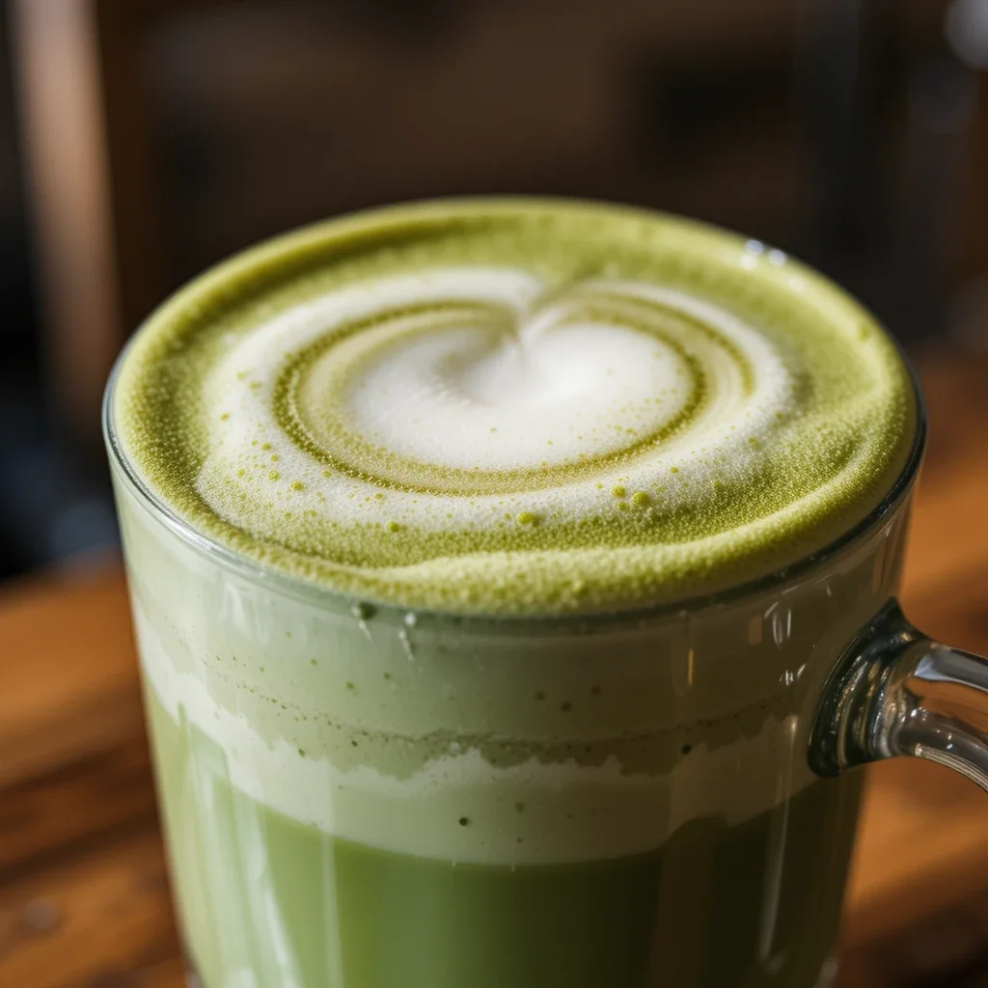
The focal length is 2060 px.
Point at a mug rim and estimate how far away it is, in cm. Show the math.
Location: (480, 617)
Edges: (160, 523), (895, 510)
Span in the image = √((895 − 160)² + (523 − 510)²) = 735 px
Actual span ≈ 7.0 cm
Depth = focal length × actual span / span in the image = 2060 × 7.0 / 735 = 19.6 cm
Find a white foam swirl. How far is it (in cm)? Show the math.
Location: (483, 400)
Edges: (211, 425), (789, 375)
Span in the image = √((789 − 211)² + (425 − 375)²) = 580 px
Actual span ≈ 6.4 cm
Depth = focal length × actual span / span in the image = 2060 × 6.4 / 580 = 22.7 cm
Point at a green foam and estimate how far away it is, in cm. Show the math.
Location: (534, 543)
Edges: (113, 407), (913, 430)
Span in the image = √((913 − 113)² + (430 − 407)²) = 800 px
Actual span ≈ 8.4 cm
Depth = focal length × actual span / span in the image = 2060 × 8.4 / 800 = 21.6 cm
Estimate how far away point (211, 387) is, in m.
0.23
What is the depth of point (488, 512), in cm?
20.6
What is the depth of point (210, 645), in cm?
20.4
